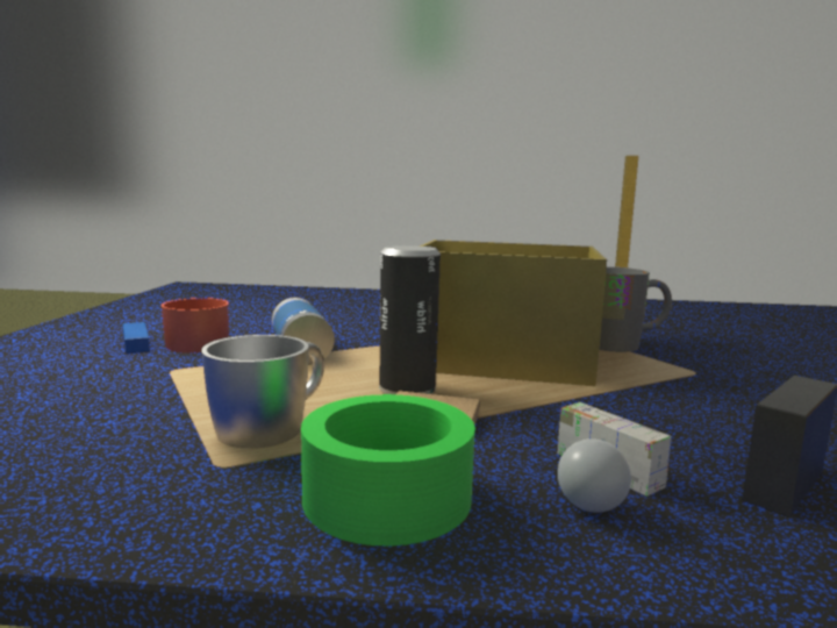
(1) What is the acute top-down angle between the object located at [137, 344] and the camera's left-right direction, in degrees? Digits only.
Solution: 63
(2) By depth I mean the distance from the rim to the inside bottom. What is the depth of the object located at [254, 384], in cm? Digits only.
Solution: 6
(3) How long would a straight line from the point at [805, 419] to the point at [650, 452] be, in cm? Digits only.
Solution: 9
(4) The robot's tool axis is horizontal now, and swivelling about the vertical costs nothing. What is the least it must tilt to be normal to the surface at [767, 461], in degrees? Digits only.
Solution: 0
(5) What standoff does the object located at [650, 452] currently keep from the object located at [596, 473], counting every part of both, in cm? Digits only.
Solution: 2
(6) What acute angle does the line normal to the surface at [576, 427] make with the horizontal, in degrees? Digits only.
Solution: 0
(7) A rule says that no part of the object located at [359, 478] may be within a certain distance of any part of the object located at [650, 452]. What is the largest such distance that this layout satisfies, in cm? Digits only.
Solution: 9
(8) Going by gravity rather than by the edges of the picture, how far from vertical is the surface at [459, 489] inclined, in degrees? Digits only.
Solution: 0
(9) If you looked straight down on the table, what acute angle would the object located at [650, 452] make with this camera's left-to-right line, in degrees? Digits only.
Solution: 54
